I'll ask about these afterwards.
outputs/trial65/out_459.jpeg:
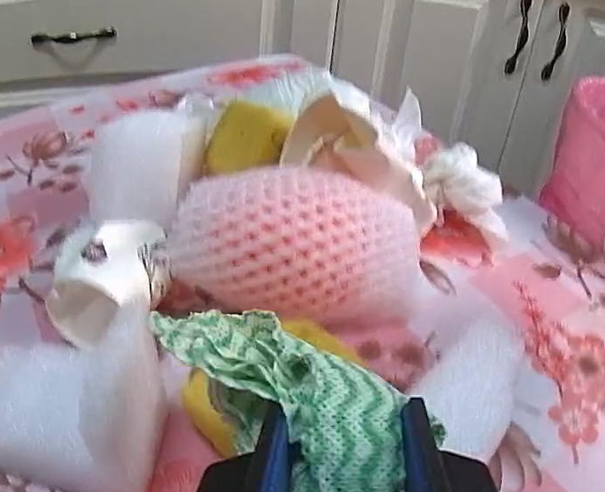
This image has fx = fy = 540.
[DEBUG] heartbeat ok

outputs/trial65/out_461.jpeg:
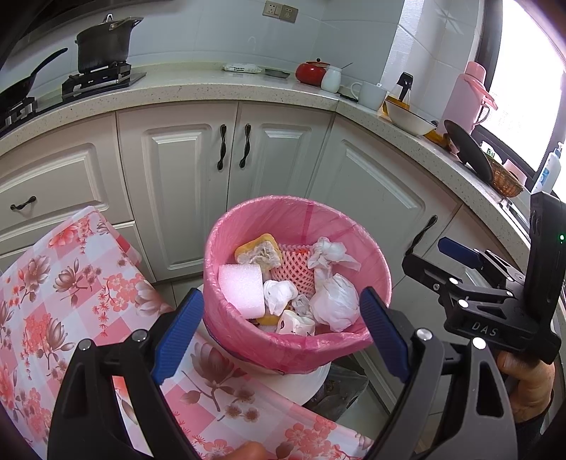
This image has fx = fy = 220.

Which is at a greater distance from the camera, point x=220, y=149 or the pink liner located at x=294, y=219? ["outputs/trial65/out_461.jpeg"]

Point x=220, y=149

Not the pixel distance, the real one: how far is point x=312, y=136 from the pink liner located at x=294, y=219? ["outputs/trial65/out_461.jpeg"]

38.2 centimeters

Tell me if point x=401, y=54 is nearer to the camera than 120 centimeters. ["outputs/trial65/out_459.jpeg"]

Yes

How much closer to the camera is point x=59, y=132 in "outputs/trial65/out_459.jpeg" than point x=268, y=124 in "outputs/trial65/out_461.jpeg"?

10.5 centimeters

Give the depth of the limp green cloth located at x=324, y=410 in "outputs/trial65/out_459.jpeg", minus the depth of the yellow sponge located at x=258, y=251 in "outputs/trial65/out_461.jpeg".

-20.5 centimeters

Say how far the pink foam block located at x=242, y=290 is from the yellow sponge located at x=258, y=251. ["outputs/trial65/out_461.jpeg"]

6.4 centimeters

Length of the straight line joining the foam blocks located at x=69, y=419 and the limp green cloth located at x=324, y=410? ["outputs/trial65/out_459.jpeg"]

12.1 centimeters

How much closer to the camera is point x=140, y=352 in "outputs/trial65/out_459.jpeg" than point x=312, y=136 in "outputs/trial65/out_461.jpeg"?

43.8 centimeters

